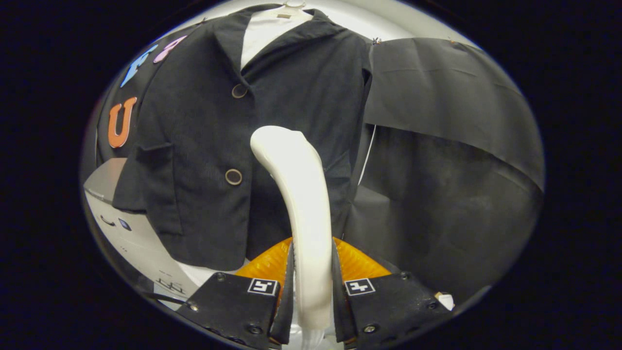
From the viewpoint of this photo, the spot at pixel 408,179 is 637 millimetres away.
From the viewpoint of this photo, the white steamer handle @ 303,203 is 119 millimetres away.
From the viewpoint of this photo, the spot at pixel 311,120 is 208 millimetres away.
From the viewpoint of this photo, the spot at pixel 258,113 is 174 millimetres away.
